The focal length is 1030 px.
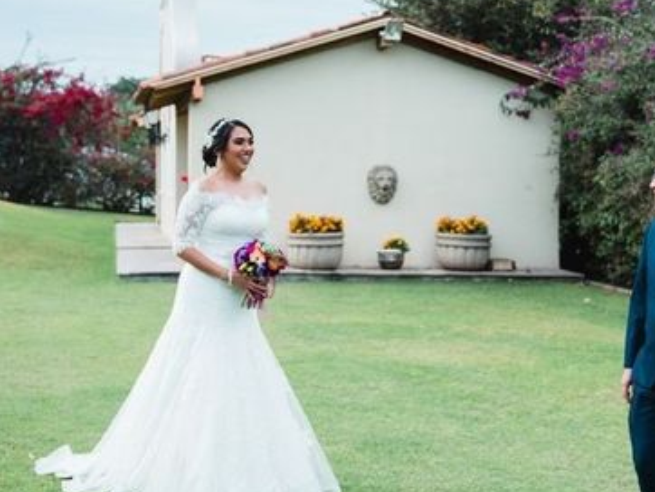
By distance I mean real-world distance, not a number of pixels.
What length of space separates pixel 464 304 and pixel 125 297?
4.49m

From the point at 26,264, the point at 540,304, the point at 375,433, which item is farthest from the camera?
the point at 26,264

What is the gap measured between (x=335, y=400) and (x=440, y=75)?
10.8m

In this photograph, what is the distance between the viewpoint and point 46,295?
544 inches

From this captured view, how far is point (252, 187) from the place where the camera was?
5.96m

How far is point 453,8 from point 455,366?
15.7 m

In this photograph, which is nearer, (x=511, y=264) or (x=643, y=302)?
(x=643, y=302)

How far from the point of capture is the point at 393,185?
17.6 m

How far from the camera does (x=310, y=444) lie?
5783 mm

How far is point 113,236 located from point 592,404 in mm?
16976

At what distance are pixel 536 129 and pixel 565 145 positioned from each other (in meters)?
0.98

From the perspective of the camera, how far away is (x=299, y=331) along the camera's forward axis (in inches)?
448

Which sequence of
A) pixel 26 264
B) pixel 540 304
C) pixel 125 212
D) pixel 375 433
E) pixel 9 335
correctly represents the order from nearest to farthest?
pixel 375 433
pixel 9 335
pixel 540 304
pixel 26 264
pixel 125 212

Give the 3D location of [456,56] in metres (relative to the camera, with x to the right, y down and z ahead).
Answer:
(2.26, -3.30, 17.78)

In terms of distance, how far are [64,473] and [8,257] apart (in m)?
12.4

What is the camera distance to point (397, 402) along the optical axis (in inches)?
317

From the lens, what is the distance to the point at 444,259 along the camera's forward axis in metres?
17.4

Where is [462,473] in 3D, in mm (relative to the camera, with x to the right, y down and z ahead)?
(817, 1373, 6245)

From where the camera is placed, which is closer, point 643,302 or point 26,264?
point 643,302

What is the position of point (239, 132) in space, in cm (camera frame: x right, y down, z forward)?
(-48, -62, 570)

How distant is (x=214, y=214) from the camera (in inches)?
227

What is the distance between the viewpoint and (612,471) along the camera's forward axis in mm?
6263
